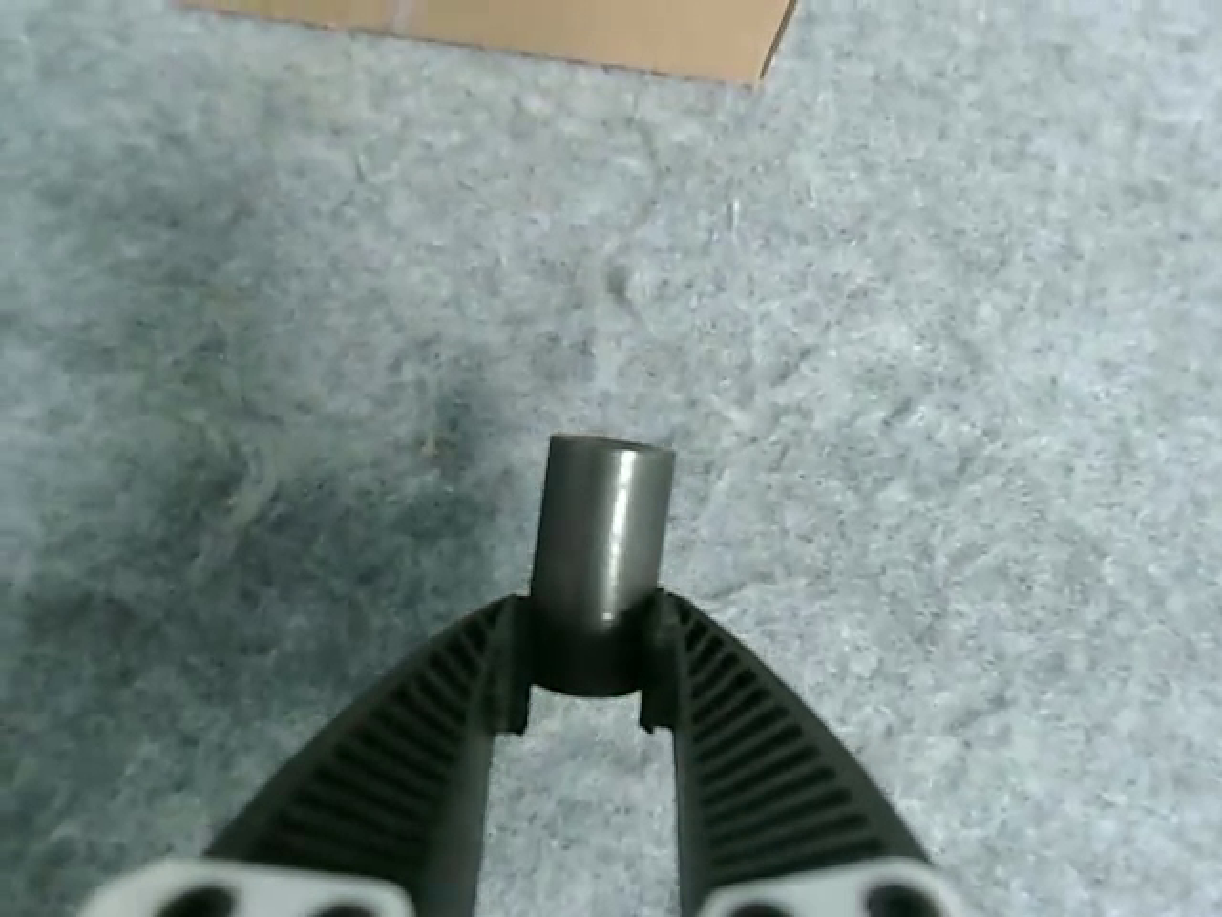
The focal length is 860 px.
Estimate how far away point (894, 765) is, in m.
0.176
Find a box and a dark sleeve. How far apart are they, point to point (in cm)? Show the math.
Box: at (518, 29), depth ≈ 21.2 cm
Dark sleeve: at (604, 526), depth ≈ 12.3 cm
Offset across the image ≈ 11.7 cm
Depth offset = 21.2 − 12.3 = 8.9 cm
Straight-line distance = √(offset across the image² + depth offset²) = √(11.7² + 8.9²) = 14.7 cm
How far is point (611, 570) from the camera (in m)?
0.124
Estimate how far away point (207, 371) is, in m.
0.180
